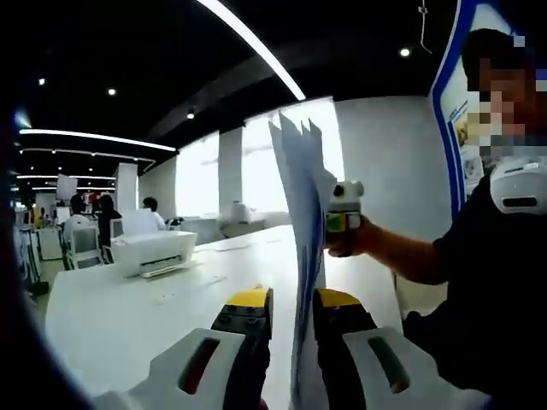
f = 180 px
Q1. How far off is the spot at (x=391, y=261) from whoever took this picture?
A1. 1.1 feet

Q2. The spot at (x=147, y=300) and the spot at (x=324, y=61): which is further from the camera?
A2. the spot at (x=324, y=61)

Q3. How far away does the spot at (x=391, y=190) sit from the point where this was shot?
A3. 7.1 feet

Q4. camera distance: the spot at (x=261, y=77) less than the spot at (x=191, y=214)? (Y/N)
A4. Y

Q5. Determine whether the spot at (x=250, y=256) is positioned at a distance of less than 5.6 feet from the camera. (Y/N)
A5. Y

